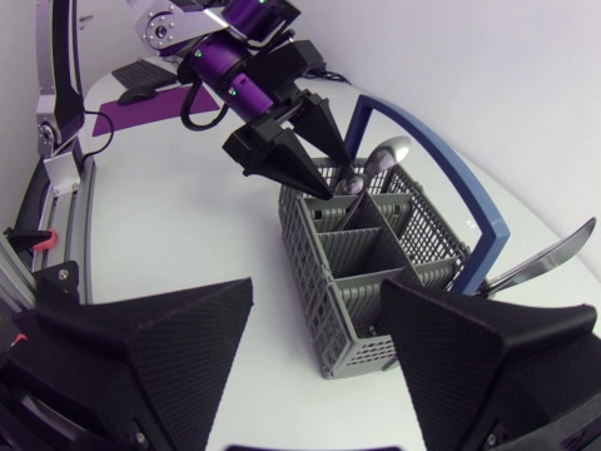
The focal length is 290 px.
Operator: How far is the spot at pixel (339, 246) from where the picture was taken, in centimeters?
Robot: ~28.4 centimetres.
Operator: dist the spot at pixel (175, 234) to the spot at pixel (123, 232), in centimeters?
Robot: ~8.6 centimetres.
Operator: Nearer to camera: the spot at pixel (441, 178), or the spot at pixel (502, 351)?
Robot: The spot at pixel (502, 351).
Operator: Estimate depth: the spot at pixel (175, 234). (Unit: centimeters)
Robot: ~37.2 centimetres.
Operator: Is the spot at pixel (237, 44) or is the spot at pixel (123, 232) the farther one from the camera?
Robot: The spot at pixel (123, 232).
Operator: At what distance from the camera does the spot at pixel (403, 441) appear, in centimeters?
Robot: ~21.1 centimetres.
